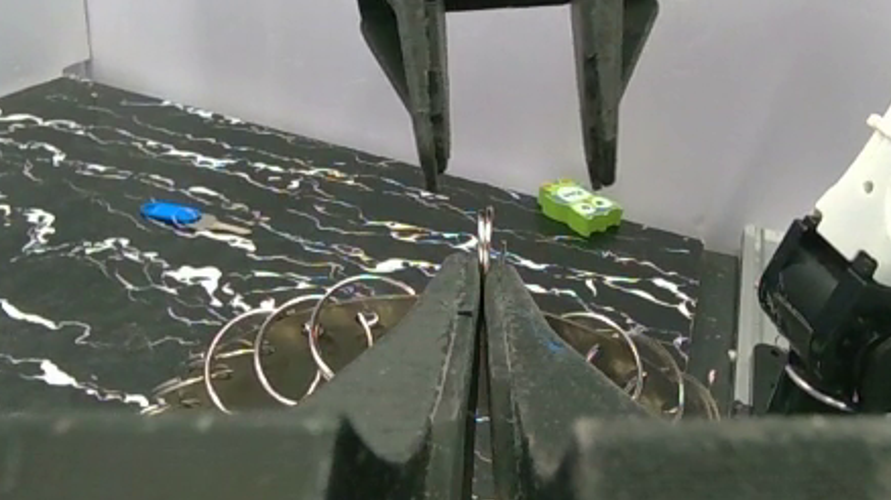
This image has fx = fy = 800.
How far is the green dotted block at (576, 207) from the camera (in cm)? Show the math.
Physical size ≈ 7.6 cm
Edge pixels: (540, 189), (614, 226)
Size in the image = sqrt((614 - 540)^2 + (226 - 189)^2) = 83 px
Depth = focal length * physical size / size in the image = 800 * 7.6 / 83 = 73.3 cm
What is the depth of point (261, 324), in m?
0.532
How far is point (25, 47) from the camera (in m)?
0.826
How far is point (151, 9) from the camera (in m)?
0.859
